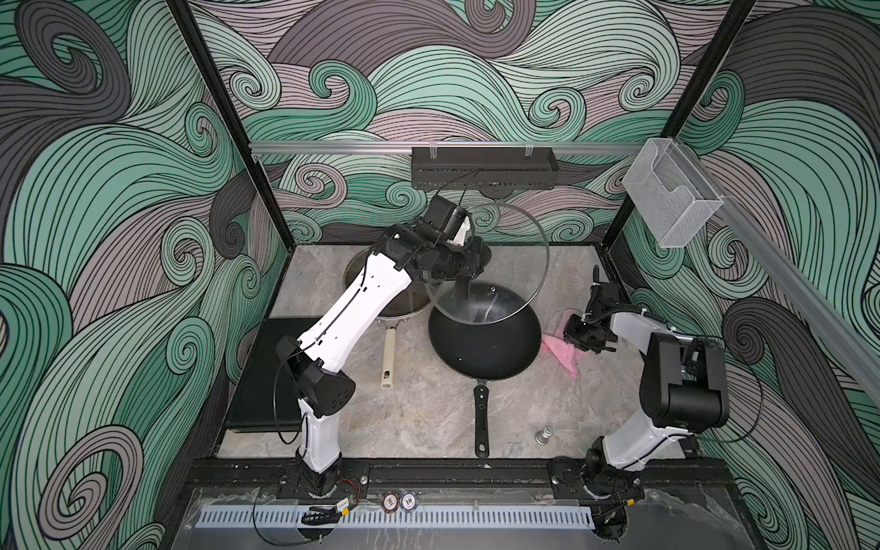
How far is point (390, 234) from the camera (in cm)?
51.6
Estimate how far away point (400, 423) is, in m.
0.833
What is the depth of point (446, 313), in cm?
77.5
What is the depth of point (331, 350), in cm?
45.8
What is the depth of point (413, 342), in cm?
98.2
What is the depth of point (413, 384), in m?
0.898
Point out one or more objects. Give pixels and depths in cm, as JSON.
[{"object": "round button pair", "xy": [390, 499], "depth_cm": 72.2}]
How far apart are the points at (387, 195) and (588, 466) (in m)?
0.927
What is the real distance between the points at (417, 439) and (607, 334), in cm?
51.4
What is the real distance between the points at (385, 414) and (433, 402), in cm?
12.6
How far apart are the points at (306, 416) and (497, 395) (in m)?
0.510
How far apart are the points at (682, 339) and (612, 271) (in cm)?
76.7
